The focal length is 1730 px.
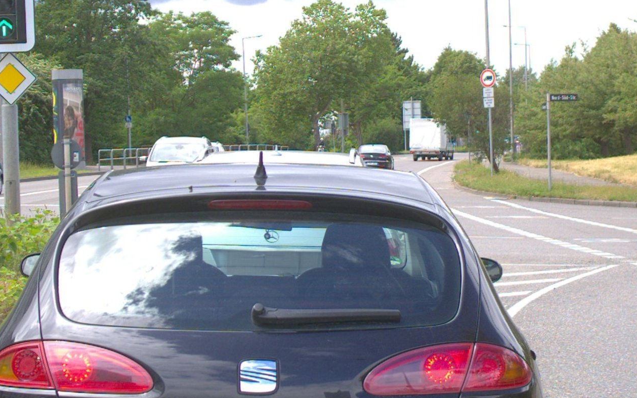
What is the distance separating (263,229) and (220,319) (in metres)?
0.39

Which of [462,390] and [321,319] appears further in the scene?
[321,319]

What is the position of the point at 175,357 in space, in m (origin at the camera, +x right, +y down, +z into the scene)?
(-0.38, 0.43, 4.67)

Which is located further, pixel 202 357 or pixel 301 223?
pixel 301 223

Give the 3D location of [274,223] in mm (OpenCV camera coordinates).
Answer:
(-125, 69, 4965)

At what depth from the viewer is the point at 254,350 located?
4635 mm

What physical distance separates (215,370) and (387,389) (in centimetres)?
46

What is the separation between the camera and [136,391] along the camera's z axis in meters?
4.61

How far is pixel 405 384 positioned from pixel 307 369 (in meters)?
0.29

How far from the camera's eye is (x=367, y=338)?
15.5ft

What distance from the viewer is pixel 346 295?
17.6 feet

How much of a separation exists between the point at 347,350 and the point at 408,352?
21 centimetres

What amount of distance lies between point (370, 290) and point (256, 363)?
1.35 m

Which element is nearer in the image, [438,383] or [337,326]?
[438,383]

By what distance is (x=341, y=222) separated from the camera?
191 inches

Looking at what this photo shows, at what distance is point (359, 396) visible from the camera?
4605 mm

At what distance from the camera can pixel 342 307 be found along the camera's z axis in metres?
5.29

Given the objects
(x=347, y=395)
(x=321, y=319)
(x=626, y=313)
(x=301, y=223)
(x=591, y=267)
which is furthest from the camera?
(x=591, y=267)

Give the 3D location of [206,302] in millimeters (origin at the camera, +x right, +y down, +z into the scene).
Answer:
(-348, 319, 5376)

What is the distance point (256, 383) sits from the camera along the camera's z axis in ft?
15.0

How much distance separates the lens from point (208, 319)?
5149 millimetres

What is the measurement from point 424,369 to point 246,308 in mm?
774

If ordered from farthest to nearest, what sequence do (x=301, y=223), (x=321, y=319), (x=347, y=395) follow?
(x=321, y=319), (x=301, y=223), (x=347, y=395)
